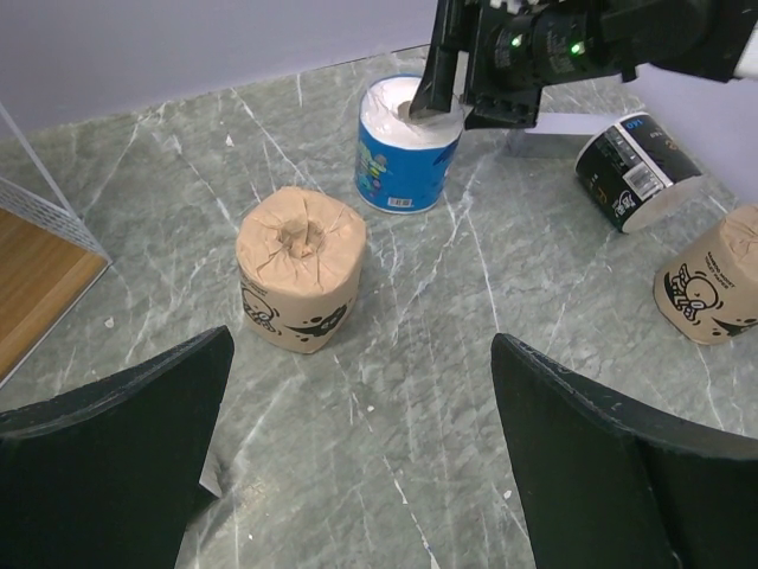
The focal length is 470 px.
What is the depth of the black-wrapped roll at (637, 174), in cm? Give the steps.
Physical size ~ 11.4 cm
Edges: (601, 131), (666, 209)
Size in the image = sqrt((666 - 601)**2 + (209 - 131)**2) = 102 px
Depth = focal length * physical size / size in the image = 470 * 11.4 / 102 = 52.5 cm
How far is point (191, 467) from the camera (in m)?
0.12
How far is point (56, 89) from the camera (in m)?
0.51
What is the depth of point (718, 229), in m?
0.45
